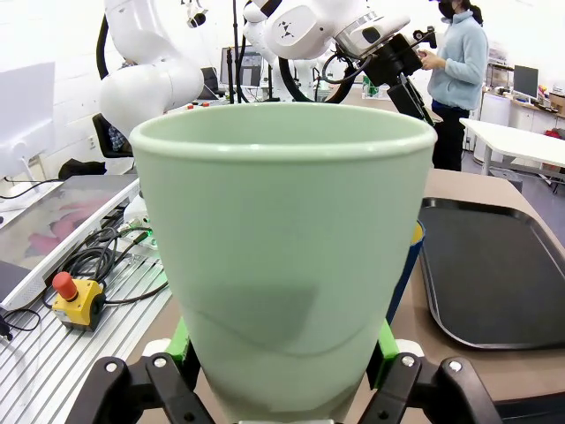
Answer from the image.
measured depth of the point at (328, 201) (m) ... 0.055
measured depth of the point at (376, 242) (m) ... 0.064
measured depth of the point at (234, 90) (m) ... 1.973
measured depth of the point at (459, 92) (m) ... 1.553
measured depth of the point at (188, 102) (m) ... 0.640
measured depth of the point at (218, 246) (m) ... 0.061
